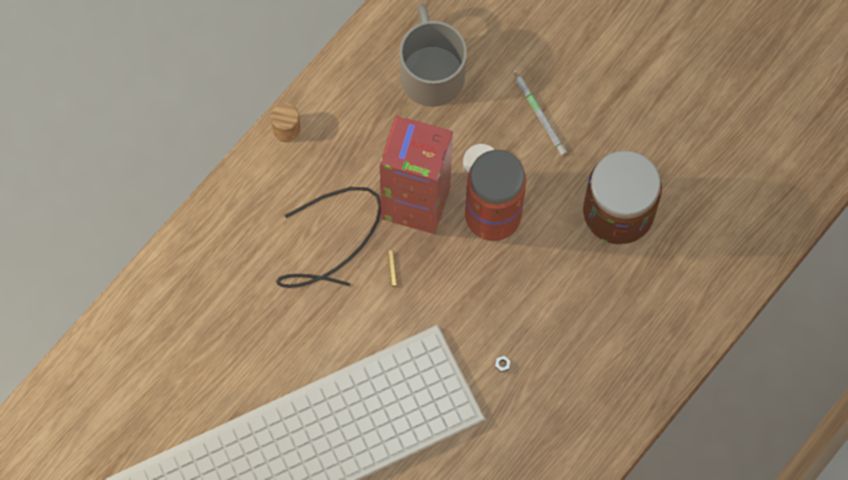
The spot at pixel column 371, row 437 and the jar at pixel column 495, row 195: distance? About 0.32 m
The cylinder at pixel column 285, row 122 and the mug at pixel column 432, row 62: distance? About 0.21 m
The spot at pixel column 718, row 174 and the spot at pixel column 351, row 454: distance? About 0.57 m
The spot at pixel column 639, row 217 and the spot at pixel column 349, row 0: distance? About 1.05 m
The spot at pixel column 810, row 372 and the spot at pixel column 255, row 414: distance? About 1.07 m
